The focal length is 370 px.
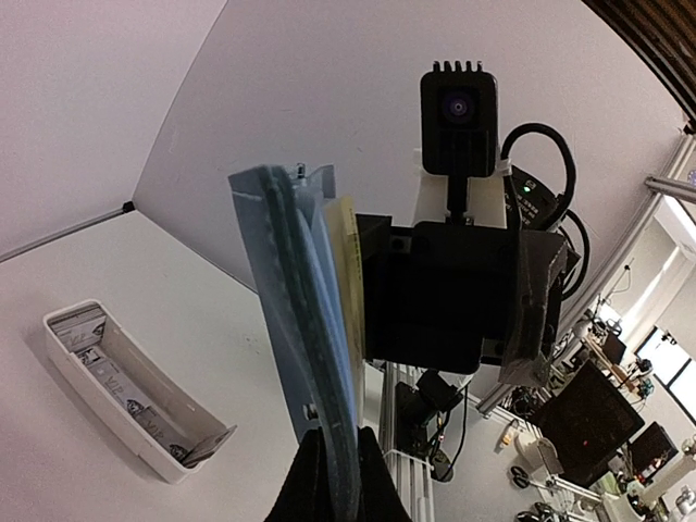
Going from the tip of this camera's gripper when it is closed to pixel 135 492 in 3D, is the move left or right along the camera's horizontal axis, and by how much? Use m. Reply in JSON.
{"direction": "left", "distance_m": 0.228}

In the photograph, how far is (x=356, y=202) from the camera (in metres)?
0.77

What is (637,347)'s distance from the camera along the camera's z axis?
142.58 inches

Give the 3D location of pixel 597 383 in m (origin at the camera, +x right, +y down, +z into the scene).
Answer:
(1.302, 0.643, 1.469)

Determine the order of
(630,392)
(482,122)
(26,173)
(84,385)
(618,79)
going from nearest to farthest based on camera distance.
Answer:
(482,122)
(84,385)
(26,173)
(618,79)
(630,392)

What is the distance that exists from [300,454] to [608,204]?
88.5 cm

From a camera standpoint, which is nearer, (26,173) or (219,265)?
(26,173)

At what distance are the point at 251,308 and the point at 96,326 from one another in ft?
1.20

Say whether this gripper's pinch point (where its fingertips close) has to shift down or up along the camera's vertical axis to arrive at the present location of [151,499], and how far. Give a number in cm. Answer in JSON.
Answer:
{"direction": "down", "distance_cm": 22.5}

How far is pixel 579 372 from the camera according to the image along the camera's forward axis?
159.6 cm

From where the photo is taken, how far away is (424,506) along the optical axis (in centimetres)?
50.8

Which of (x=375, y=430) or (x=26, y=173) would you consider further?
(x=375, y=430)

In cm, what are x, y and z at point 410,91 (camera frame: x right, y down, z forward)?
(14.5, -32.3, 68.0)

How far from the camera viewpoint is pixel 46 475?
0.859 feet

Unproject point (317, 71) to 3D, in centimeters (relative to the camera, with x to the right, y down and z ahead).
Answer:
(-4.2, -37.2, 69.1)

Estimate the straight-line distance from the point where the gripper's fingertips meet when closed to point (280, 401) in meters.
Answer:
0.54

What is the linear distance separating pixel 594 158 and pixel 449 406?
60.7 centimetres

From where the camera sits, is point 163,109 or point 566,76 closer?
point 566,76

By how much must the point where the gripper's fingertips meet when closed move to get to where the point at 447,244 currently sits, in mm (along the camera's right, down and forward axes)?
(50, -58, 70)

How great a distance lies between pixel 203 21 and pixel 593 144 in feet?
2.87

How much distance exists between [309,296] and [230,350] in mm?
599

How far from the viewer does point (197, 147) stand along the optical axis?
77.2cm

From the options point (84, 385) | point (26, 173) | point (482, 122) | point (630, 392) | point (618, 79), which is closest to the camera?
point (482, 122)

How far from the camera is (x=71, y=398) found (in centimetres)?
36.0

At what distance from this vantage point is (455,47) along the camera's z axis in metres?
0.64

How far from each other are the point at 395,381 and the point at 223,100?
73.0cm

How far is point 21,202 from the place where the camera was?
1.483 feet
